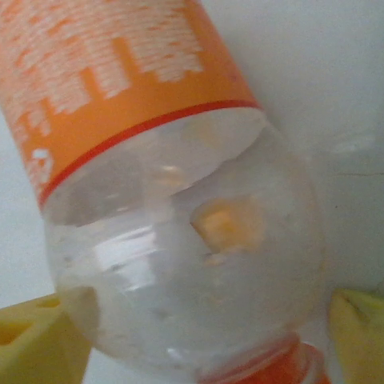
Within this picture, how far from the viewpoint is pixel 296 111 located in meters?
0.097

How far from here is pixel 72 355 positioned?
0.081 m

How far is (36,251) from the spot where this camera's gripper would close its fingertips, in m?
0.091

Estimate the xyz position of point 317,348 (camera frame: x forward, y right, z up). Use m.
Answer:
(0.095, 0.039, -0.049)

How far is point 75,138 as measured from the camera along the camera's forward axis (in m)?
0.063

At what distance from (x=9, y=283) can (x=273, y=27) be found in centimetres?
15.6

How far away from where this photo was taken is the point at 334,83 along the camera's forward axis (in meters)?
0.092

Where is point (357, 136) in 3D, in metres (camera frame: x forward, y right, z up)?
(0.090, 0.049, 0.016)

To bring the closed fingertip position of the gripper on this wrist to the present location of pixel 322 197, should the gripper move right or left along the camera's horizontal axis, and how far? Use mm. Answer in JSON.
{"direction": "right", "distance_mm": 34}

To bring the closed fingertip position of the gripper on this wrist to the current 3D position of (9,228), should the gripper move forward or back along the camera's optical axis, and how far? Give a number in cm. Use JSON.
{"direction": "forward", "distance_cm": 5.7}

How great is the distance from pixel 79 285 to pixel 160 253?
2.1cm

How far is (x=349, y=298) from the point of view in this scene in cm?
8.1

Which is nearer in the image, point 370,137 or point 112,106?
point 112,106

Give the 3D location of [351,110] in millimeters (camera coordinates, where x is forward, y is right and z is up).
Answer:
(90, 47, 24)

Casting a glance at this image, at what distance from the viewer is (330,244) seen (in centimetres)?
9.3

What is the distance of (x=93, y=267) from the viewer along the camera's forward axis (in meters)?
0.068

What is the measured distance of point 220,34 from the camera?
0.351 feet

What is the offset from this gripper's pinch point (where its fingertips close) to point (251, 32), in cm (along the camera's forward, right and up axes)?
(0.9, 1.3, 8.6)

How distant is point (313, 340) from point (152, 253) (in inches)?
2.56

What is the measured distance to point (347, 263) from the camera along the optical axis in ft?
0.299

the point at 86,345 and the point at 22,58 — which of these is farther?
the point at 86,345

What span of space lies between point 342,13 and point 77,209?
9.3 cm

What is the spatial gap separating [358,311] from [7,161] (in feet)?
0.506
